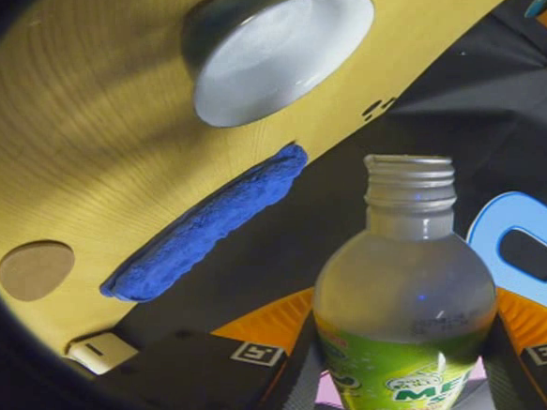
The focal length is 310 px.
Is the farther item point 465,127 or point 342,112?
point 465,127

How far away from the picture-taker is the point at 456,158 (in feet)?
1.69

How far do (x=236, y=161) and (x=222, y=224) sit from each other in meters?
0.10

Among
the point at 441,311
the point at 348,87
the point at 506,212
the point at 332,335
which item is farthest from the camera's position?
the point at 506,212

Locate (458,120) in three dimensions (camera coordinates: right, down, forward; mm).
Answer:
(396, -214, 542)

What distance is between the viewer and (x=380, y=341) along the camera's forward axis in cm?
7.9

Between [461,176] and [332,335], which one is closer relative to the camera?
[332,335]

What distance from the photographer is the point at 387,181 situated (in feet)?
0.28

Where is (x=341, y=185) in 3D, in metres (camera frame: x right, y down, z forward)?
(0.125, -0.041, 0.547)

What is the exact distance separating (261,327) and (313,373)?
2.7 cm

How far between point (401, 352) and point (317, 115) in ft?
1.02

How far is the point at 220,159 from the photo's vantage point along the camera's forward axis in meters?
0.27

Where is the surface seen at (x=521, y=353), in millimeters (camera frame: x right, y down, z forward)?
(62, 52, 54)

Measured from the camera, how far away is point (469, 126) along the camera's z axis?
530 millimetres

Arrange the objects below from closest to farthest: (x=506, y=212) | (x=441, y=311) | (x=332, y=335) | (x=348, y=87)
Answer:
(x=441, y=311)
(x=332, y=335)
(x=348, y=87)
(x=506, y=212)

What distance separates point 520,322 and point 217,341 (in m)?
0.10

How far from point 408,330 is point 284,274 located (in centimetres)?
43.5

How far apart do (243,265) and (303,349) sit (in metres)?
0.43

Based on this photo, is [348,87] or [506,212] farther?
[506,212]

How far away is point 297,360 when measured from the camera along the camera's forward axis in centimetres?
8.5

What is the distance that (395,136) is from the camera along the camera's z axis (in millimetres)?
561

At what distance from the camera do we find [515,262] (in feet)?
1.39

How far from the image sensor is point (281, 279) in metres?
0.50
